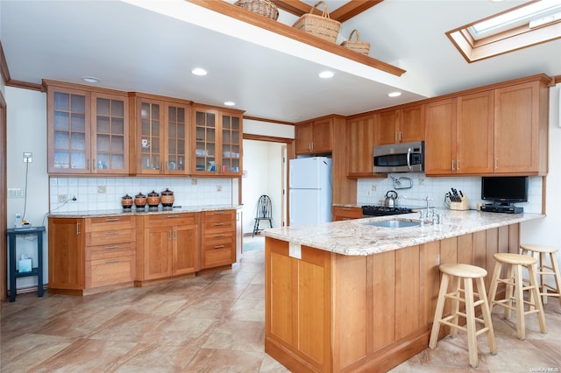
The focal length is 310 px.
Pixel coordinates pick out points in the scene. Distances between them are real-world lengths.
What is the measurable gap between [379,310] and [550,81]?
3.19 metres

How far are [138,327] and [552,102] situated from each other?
4660 millimetres

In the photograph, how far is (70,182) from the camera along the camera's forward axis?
3.69m

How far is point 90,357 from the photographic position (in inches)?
85.0

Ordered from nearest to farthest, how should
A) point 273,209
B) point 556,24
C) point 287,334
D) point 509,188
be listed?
point 287,334, point 556,24, point 509,188, point 273,209

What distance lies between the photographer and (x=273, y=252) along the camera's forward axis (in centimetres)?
214

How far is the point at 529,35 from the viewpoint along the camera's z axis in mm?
2984

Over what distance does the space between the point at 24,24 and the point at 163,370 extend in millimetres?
2540

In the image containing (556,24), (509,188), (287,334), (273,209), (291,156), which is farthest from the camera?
(273,209)

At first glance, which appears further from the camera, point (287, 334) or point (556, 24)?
point (556, 24)

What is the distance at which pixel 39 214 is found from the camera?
353 centimetres

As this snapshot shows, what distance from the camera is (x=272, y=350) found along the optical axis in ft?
7.09

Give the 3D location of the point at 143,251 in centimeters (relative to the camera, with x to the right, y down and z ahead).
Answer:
(-160, 76, 359)

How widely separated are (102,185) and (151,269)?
1.24 metres

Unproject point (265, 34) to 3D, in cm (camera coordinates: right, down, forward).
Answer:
(-12, -119, 240)

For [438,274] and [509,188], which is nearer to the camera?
[438,274]

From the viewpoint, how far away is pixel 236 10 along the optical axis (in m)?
2.21

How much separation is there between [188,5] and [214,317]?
2.53m

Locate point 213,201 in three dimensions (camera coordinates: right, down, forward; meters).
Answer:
(-1.04, 0.24, 4.77)

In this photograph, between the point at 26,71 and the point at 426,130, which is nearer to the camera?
the point at 26,71

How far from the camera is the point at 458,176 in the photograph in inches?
150

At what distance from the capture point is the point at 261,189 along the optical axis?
7.39 meters

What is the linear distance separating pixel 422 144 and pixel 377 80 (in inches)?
52.0
